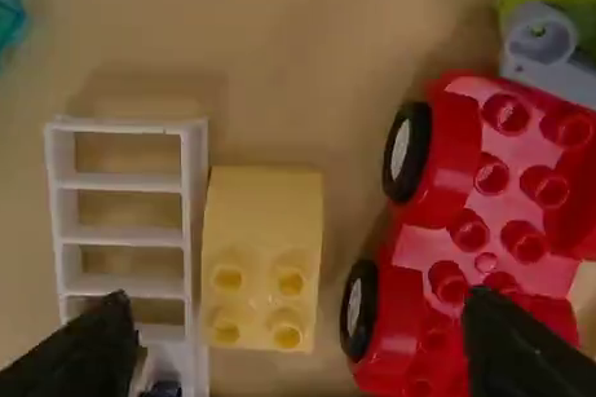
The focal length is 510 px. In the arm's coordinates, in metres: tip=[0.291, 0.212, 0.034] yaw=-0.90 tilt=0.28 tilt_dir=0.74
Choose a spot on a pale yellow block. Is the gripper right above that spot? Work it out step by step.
Pale yellow block: at (263, 256)
Where the gripper would land: (303, 235)
Offset right in the image ≈ -0.011 m
Offset up in the image ≈ -0.006 m
Image right, in the arm's axes = (cos(yaw), sin(yaw)) = (cos(-0.90), sin(-0.90)) = (0.622, -0.783)
Image up, in the arm's axes = (-sin(yaw), cos(yaw)) = (0.783, 0.622)
Move = offset right × image right + offset up × image up = -0.011 × (0.622, -0.783) + (-0.006) × (0.783, 0.622) = (-0.012, 0.005) m
Goal = tip + move = (0.291, 0.212) + (-0.012, 0.005) = (0.279, 0.217) m
Distance to move = √((-0.012)² + 0.005²) = 0.013 m
Lined up (within 0.02 m)? 0.013 < 0.02, so yes
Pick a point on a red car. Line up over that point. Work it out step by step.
Red car: at (475, 232)
Where the gripper would land: (303, 235)
Offset right in the image ≈ 0.045 m
Offset up in the image ≈ 0.002 m
Image right, in the arm's axes = (cos(yaw), sin(yaw)) = (cos(-0.90), sin(-0.90)) = (0.622, -0.783)
Image up, in the arm's axes = (-sin(yaw), cos(yaw)) = (0.783, 0.622)
Move = offset right × image right + offset up × image up = 0.045 × (0.622, -0.783) + 0.002 × (0.783, 0.622) = (0.030, -0.034) m
Goal = tip + move = (0.291, 0.212) + (0.030, -0.034) = (0.321, 0.178) m
Distance to move = √(0.030² + (-0.034)²) = 0.045 m
Lined up before the move (within 0.02 m)? 0.045 ≥ 0.02, so no
